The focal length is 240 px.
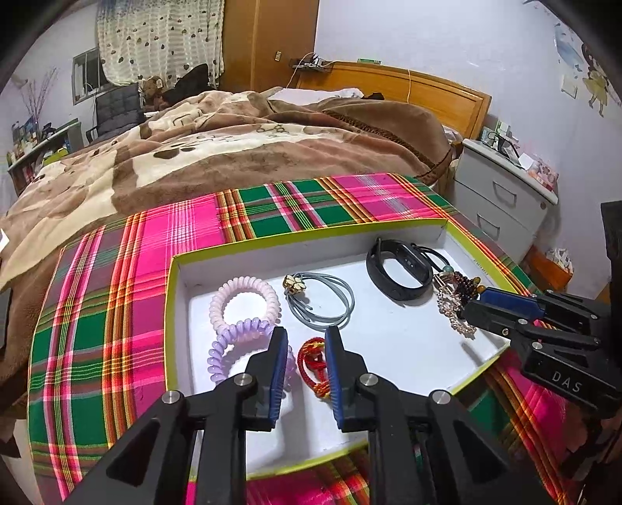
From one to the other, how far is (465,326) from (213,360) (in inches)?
7.84

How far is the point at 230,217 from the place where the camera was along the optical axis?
9.90 inches

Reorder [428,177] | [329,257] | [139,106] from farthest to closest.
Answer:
[139,106] > [428,177] > [329,257]

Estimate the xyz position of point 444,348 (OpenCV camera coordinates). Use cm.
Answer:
(10.7, 6.0, 15.8)

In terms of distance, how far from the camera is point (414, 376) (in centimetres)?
14.2

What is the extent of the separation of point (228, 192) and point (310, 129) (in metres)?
0.648

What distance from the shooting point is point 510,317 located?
0.111 meters

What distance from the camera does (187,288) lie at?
0.172 metres

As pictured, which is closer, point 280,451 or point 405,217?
point 280,451

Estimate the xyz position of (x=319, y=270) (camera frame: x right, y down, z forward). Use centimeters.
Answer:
(0.9, -0.1, 20.1)

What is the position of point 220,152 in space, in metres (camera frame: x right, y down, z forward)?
(-0.226, -0.308, 0.532)

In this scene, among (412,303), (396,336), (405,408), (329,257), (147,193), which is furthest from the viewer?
(147,193)

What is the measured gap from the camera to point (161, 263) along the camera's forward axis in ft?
0.643

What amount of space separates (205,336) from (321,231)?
0.122m

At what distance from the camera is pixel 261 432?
4.40 inches

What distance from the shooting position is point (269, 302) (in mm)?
171

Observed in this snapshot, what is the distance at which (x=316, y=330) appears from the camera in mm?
163

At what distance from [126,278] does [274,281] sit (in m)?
0.145

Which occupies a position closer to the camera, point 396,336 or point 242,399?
point 242,399

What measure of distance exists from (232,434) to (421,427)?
6.0cm

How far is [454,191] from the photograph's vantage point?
0.733 meters

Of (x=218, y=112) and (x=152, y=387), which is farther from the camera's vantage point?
(x=218, y=112)

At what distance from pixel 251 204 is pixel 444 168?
27.40 inches
